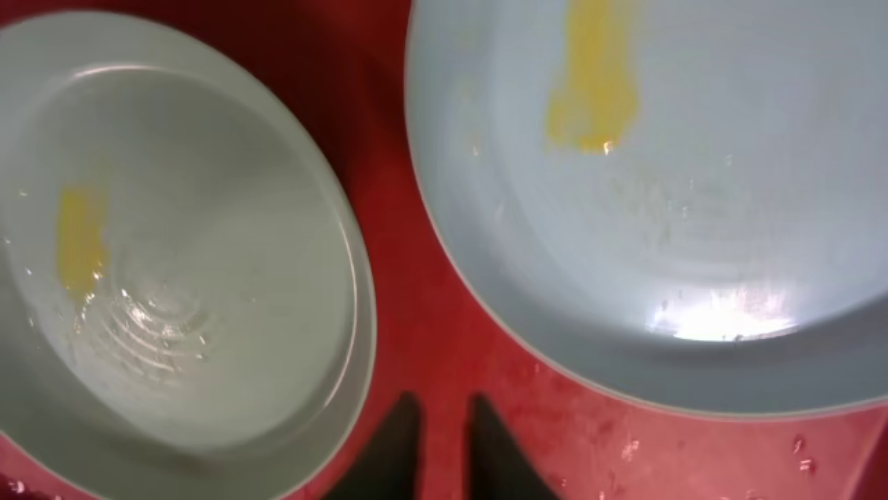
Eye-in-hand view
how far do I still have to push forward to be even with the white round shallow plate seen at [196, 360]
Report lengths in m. 0.077 metres
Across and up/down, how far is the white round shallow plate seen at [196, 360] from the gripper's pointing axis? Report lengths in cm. 10.2 centimetres to the left and 4.9 centimetres down
